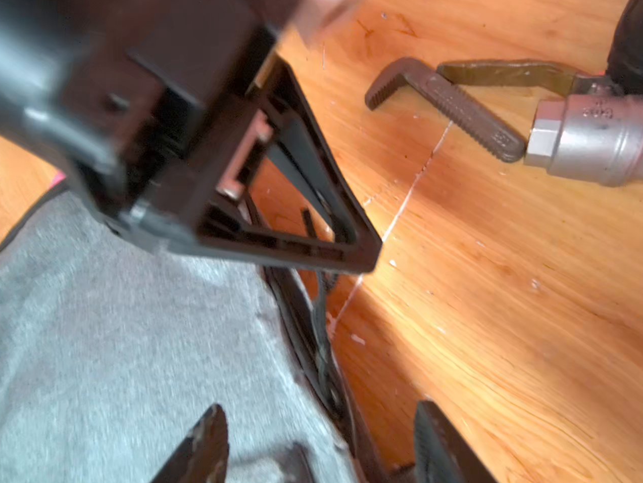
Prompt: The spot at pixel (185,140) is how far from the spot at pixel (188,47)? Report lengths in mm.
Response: 21 mm.

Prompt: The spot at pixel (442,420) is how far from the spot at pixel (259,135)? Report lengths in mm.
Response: 97 mm.

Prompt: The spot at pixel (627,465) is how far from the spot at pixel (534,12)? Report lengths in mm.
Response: 284 mm.

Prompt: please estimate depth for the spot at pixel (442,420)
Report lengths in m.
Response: 0.085 m.

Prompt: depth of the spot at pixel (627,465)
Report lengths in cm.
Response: 16.7 cm.

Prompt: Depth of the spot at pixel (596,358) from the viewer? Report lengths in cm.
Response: 18.3 cm.

